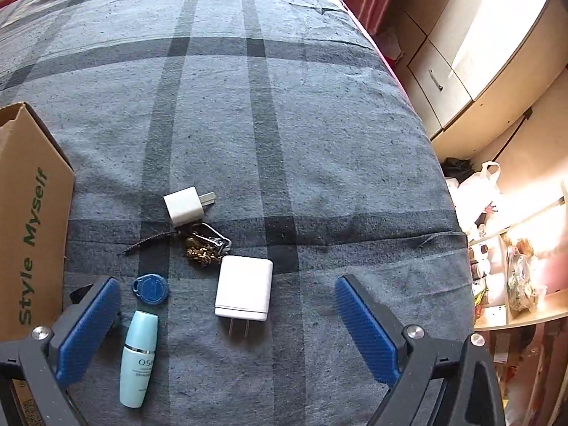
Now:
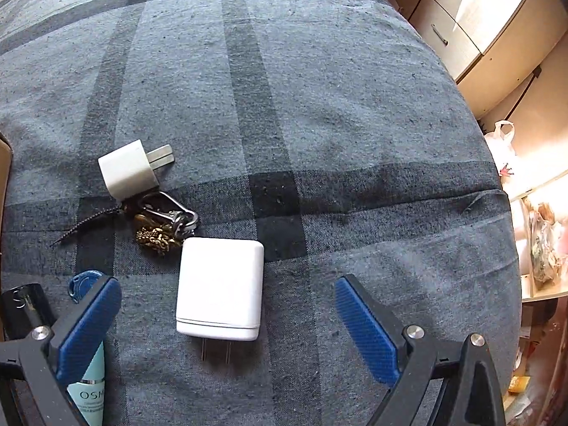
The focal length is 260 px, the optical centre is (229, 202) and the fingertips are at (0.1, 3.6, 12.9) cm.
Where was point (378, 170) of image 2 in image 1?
[351, 218]
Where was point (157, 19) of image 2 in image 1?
[196, 77]
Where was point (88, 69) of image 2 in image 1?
[141, 115]
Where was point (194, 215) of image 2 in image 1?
[229, 241]
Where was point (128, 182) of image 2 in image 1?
[186, 215]
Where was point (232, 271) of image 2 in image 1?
[254, 277]
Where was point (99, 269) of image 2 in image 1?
[158, 273]
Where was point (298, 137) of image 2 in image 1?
[299, 192]
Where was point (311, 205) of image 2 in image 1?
[304, 239]
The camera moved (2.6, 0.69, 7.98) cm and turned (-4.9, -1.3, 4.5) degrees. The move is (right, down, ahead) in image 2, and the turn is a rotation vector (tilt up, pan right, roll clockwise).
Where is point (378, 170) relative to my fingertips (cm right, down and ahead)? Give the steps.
In image 1: (351, 218)
Lens distortion: too large to triangulate
Estimated depth: about 15.4 cm
Right of the camera: about 10.1 cm
Down from the camera: about -2.1 cm
Offset = (right, down, depth) - fingertips = (10.1, -2.1, 15.4) - (0.1, 3.6, 12.9) = (10.0, -5.7, 2.5) cm
Would closing now pinch that exact spot? no
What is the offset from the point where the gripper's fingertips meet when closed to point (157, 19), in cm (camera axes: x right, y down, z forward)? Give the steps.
In image 1: (196, 77)
Lens distortion: too large to triangulate
Estimated depth: about 21.3 cm
Right of the camera: about -7.5 cm
Down from the camera: about -19.1 cm
Offset = (right, down, depth) - fingertips = (-7.5, -19.1, 21.3) - (0.1, 3.6, 12.9) = (-7.6, -22.7, 8.4) cm
Would closing now pinch that exact spot? no
